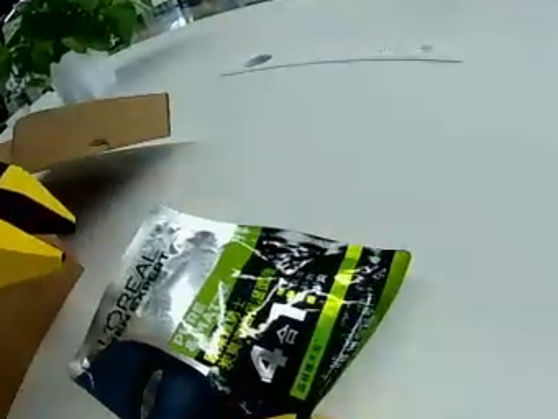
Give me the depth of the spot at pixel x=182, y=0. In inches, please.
About 207.2 inches from the camera.

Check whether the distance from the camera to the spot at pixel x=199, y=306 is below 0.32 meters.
yes

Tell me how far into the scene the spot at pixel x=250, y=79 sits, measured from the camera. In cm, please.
It's roughly 39.1 centimeters from the lens.

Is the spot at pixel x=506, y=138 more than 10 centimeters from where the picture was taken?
yes

